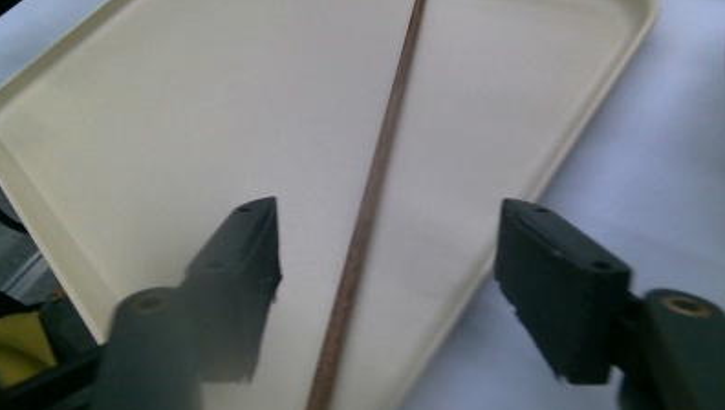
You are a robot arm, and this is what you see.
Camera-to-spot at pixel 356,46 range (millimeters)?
221
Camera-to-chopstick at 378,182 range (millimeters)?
172
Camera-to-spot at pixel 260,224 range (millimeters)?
89
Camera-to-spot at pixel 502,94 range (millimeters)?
177
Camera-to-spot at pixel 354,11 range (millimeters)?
238
